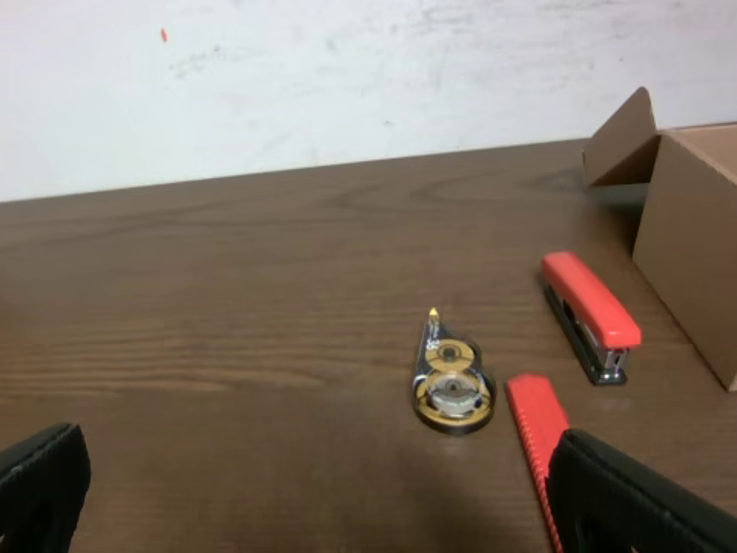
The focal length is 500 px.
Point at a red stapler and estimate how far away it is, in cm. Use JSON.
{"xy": [599, 327], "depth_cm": 26.9}
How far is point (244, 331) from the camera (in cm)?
37.2
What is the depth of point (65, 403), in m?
0.335
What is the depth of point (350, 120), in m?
0.579
